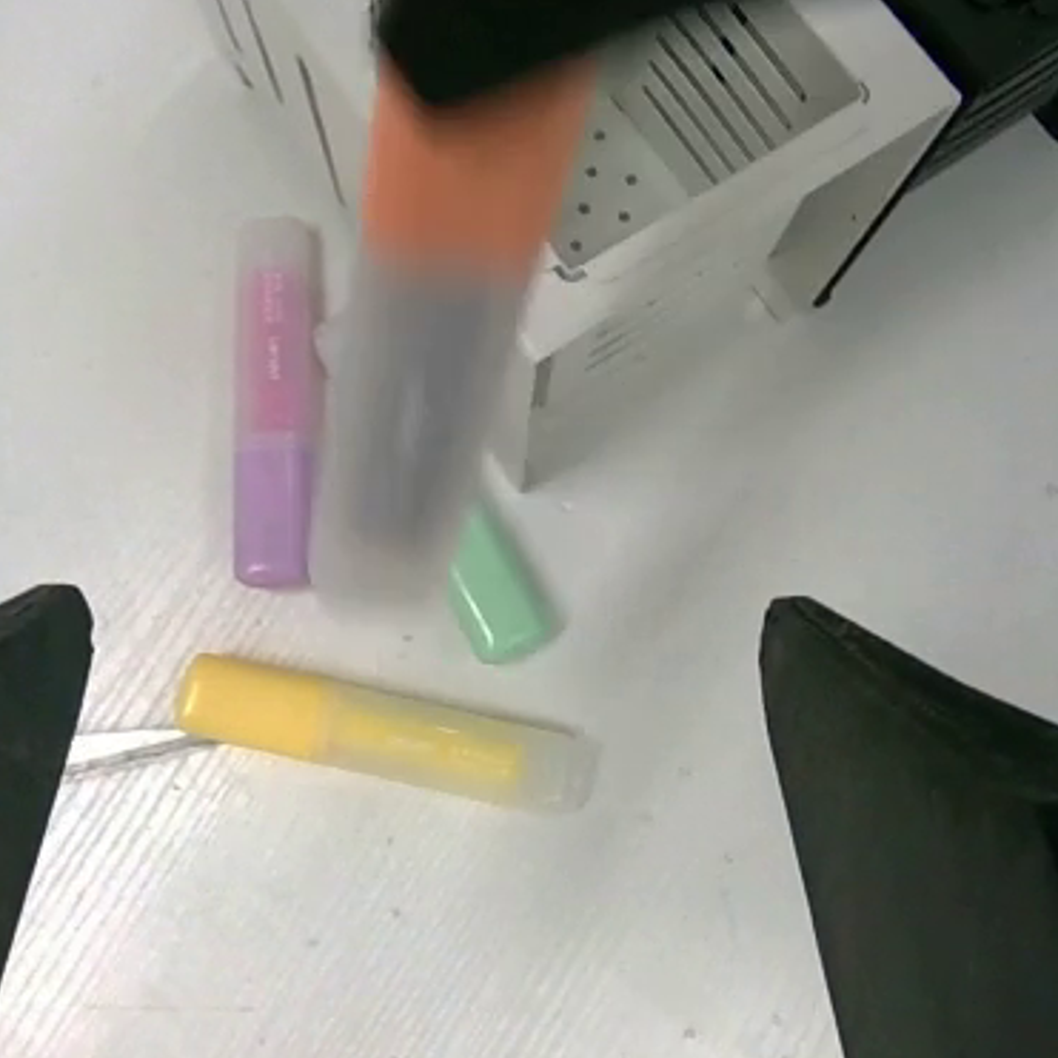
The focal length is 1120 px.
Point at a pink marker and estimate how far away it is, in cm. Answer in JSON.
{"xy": [278, 249], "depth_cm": 35.4}
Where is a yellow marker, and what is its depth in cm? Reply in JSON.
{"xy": [278, 711], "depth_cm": 31.8}
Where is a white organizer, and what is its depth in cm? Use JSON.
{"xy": [759, 126], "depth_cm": 27.5}
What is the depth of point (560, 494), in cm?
34.4
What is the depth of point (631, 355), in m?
0.331
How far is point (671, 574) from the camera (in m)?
0.338
